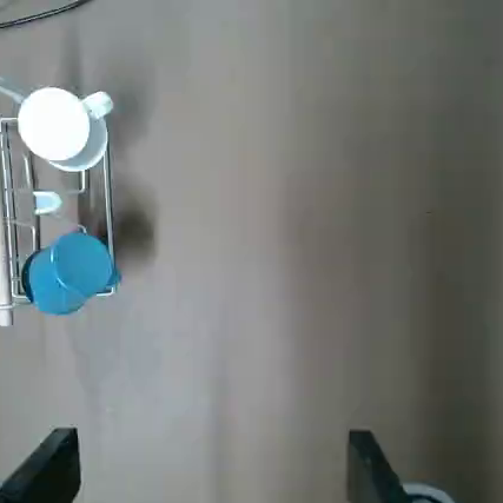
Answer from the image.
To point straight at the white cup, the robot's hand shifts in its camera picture up.
